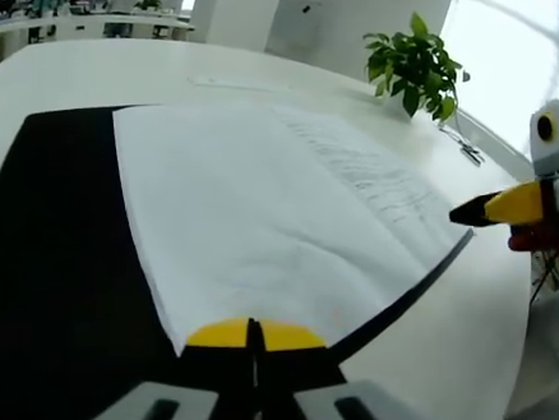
pixel (121, 207) vs pixel (347, 133) closest - pixel (121, 207)
pixel (163, 291) depth estimate - 12.0 cm
pixel (84, 24) depth (from camera) - 125.7 cm
depth reading for pixel (44, 107) - 21.1 cm
camera range to pixel (118, 178) - 17.2 cm
pixel (310, 281) camera depth - 15.3 cm
distance from pixel (44, 107) to pixel (118, 178) - 19.2 cm
